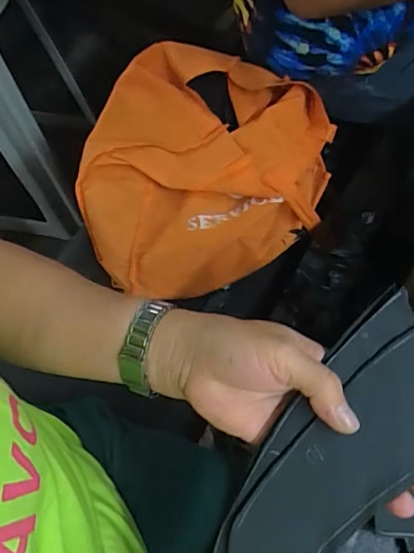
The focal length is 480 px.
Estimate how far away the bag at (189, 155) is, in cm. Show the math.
Edges: (76, 178), (329, 176)
True size ≈ 31.8 cm
Size in pixels = √((329 - 76)² + (178 - 176)²) = 253 px
Depth = focal length × true size / size in pixels = 480 × 31.8 / 253 = 60.3 cm
